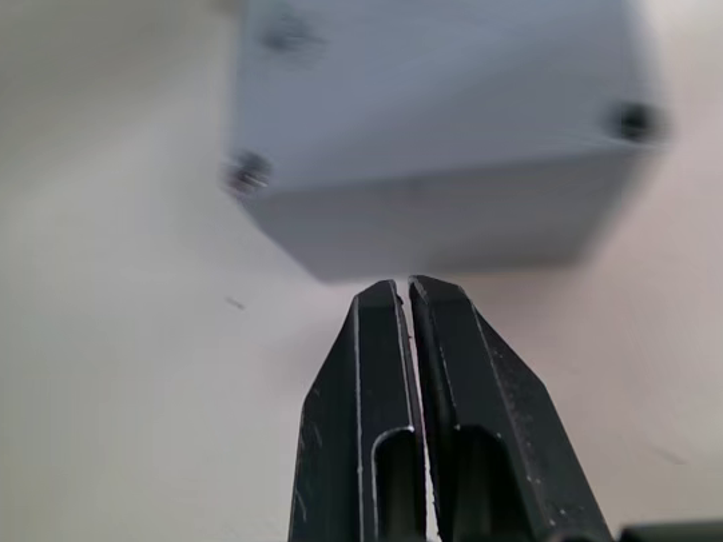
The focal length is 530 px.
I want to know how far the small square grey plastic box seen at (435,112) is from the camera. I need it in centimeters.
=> Estimated at 8.1 centimeters.
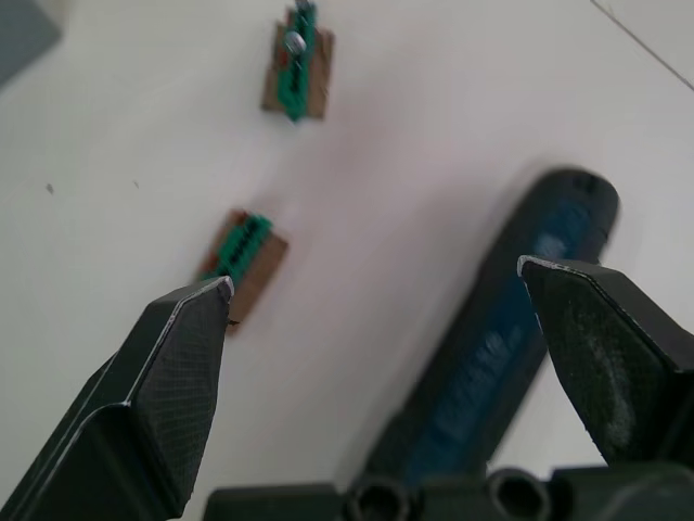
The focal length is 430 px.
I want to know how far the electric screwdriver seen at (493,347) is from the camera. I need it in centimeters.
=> Estimated at 13.8 centimeters.
